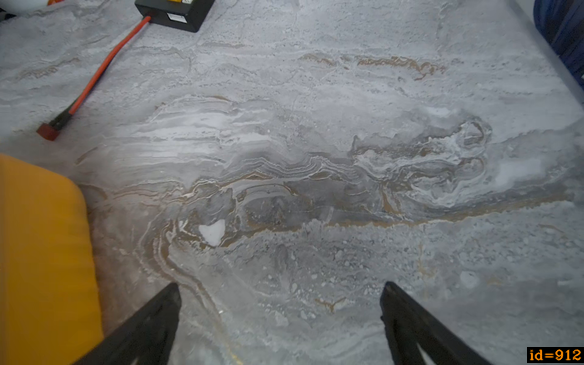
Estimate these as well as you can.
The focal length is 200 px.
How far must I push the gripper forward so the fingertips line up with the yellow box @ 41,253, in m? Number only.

0.030

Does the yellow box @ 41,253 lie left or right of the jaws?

left

